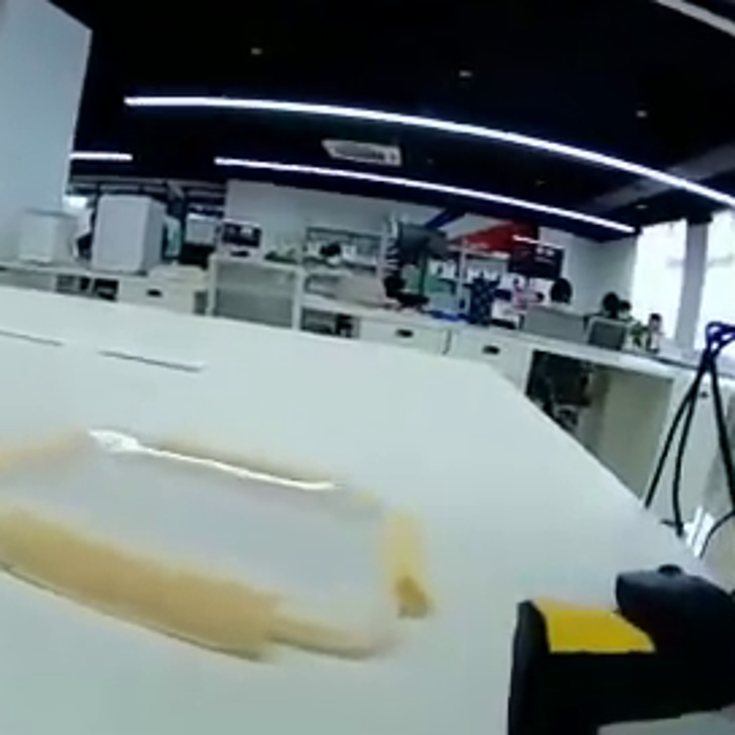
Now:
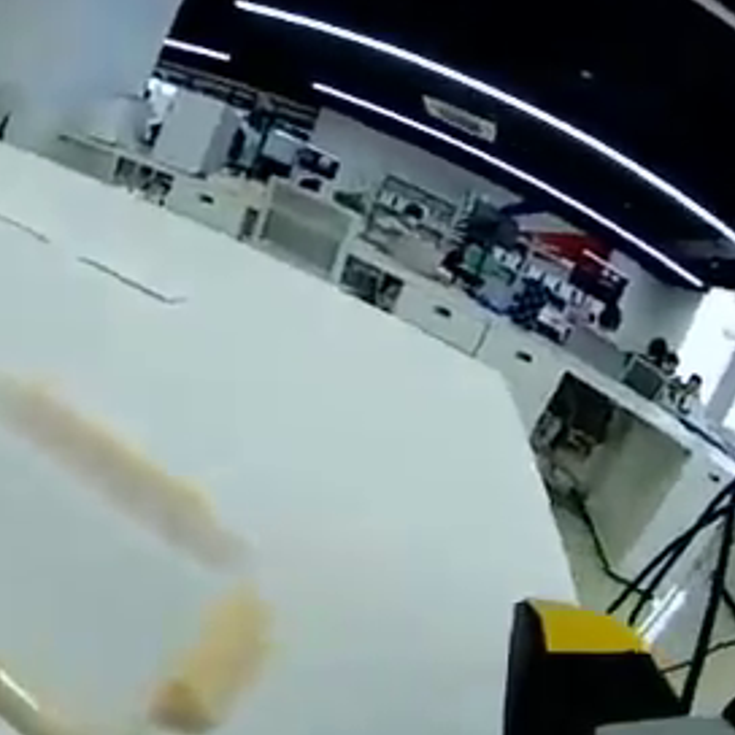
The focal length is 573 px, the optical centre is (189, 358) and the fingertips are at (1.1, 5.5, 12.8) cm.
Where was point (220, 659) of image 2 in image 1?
[413, 566]
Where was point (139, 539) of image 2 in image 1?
[305, 514]
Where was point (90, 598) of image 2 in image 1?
[298, 555]
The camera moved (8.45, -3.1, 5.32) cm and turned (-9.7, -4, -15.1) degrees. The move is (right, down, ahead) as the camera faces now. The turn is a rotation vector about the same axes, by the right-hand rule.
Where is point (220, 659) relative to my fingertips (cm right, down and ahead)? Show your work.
Same point in image 1: (413, 566)
Lens distortion: too large to triangulate
Depth by eye: about 19.3 cm
Right of the camera: about 1.2 cm
Down from the camera: about 11.3 cm
Offset = (right, down, depth) - fingertips = (1.2, 11.3, 19.3) - (1.1, 5.5, 12.8) = (0.1, 5.8, 6.5) cm
If I closed now, would that point be between the fingertips? no
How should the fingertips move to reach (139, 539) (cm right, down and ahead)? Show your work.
Same point in image 1: (305, 514)
Lens distortion: small
Without the rotation = (305, 514) rotated by (9.7, 4, 15.1) degrees = (311, 445)
Shift in x = 311 - 139 = 172 px
Pixels from centre = 311 - 189 = 122 px
Depth = (focal length * move right - pixels from centre * move ahead) / shift = (573 * 8.45 - 122 * 5.32) / 172 = (4841.85 - 649.04) / 172 = 4192.81 / 172 = 24.4 cm
Right of the camera: about -2.2 cm
Down from the camera: about 8.0 cm
Offset = (right, down, depth) - fingertips = (-2.2, 8.0, 24.4) - (1.1, 5.5, 12.8) = (-3.3, 2.5, 11.6) cm
If I closed now, would that point be between the fingertips? no
